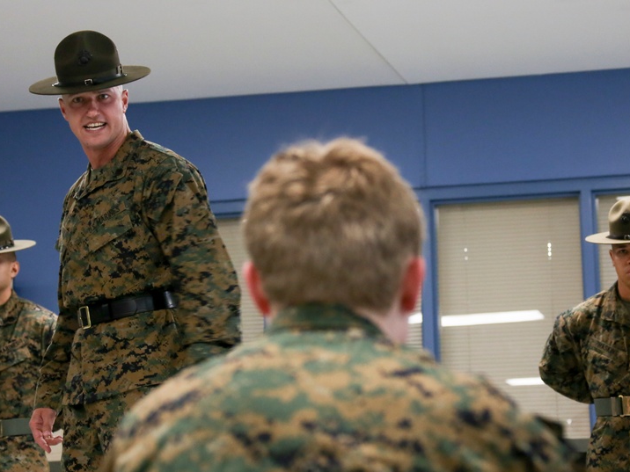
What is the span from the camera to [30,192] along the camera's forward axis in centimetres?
786

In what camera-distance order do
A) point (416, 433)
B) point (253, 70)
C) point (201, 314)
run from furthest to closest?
point (253, 70) → point (201, 314) → point (416, 433)

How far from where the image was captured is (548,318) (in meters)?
7.17

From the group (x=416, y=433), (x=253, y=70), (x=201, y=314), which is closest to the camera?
(x=416, y=433)

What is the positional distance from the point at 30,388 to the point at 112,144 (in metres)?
2.24

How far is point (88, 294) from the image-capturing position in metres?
2.91

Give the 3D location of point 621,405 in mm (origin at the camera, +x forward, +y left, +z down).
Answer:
(4882, -1312, 726)

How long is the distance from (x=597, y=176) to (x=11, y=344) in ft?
12.5

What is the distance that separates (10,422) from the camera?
4841 millimetres

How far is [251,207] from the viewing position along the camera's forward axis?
1266mm

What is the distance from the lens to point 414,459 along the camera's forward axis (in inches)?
43.2

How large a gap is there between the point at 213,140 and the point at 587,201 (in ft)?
8.10

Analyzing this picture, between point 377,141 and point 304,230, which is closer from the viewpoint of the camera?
point 304,230

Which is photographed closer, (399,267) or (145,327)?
(399,267)

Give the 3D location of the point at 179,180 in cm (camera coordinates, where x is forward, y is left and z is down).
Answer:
(283, 34, -14)

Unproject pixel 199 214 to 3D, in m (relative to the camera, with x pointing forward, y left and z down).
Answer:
(2.79, 0.28, -0.05)

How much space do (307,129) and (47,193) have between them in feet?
6.11

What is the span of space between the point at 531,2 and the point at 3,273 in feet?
9.73

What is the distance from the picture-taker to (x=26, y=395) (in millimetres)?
4927

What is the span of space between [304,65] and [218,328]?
456 cm

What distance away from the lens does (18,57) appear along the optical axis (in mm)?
6711

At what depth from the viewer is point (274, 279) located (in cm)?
124

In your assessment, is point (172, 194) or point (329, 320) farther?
point (172, 194)
